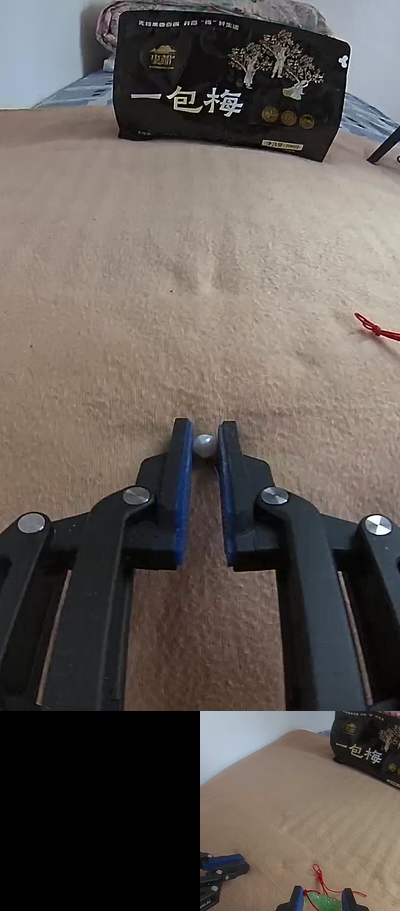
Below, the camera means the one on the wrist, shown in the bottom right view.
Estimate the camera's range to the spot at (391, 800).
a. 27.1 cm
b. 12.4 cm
a.
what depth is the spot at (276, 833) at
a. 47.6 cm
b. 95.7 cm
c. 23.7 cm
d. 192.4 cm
c.
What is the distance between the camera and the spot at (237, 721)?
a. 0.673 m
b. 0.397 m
b.
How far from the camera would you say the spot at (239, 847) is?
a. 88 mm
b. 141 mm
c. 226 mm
c.
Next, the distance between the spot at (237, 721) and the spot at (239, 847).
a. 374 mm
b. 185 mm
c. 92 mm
a.
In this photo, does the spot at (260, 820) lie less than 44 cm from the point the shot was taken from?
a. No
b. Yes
b.
